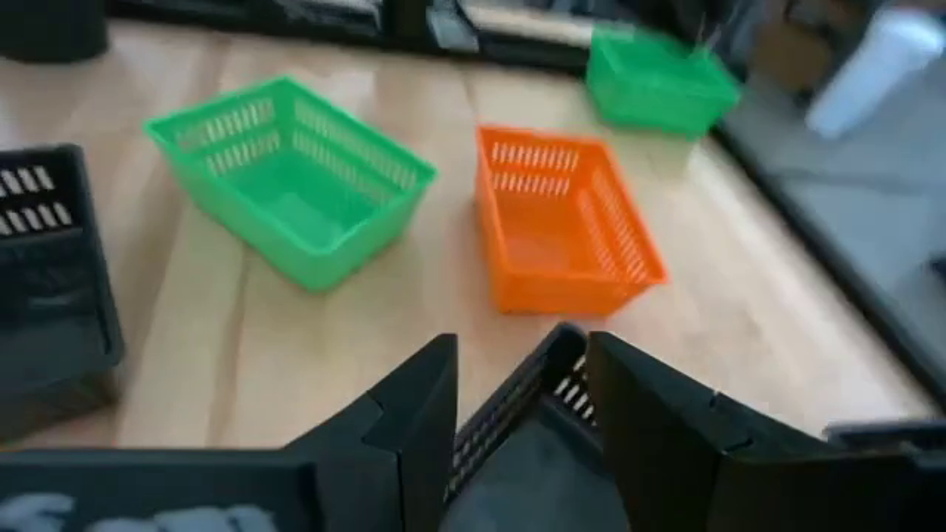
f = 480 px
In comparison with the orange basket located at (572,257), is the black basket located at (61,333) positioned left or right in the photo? Left.
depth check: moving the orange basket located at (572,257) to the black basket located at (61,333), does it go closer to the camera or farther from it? Closer.
